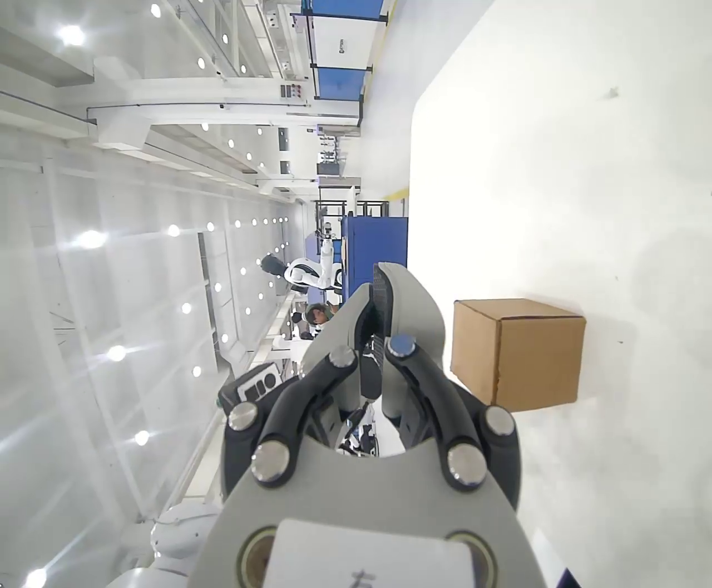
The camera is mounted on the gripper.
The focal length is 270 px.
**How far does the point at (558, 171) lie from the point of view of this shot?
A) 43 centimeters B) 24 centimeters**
B

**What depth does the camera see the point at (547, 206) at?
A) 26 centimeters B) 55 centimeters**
A

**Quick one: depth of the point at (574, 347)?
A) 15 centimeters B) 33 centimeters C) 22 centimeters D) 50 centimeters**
C

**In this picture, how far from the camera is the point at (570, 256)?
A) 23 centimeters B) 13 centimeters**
A

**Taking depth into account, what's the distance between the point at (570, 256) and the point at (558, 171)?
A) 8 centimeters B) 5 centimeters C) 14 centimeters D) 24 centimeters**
A

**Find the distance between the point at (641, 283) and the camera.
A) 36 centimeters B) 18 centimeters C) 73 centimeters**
B

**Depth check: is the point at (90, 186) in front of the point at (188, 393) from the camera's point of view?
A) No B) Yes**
B

